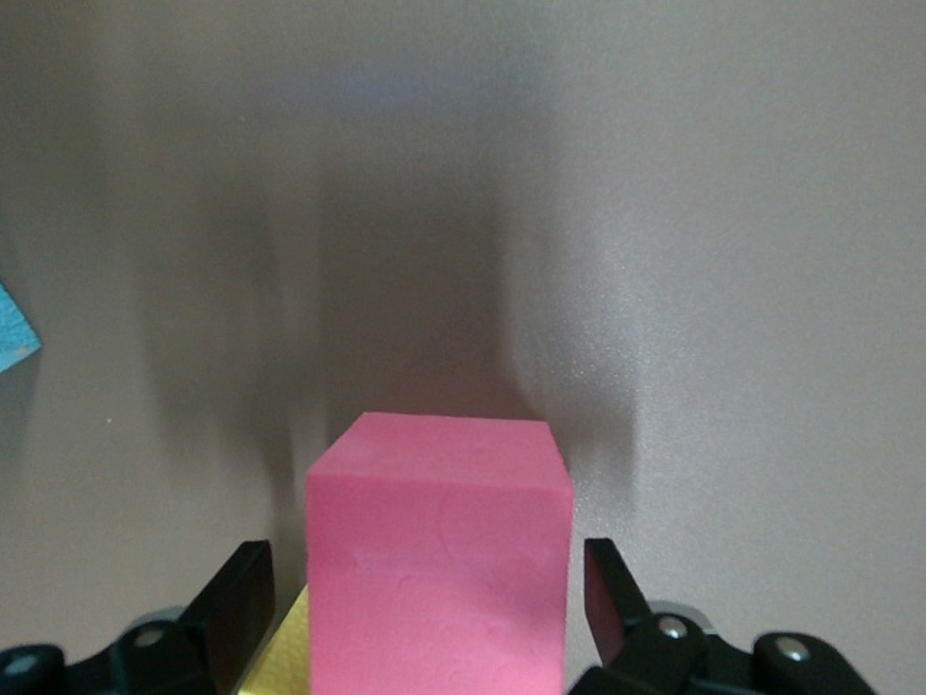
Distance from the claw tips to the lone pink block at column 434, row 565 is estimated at 4.3 cm.
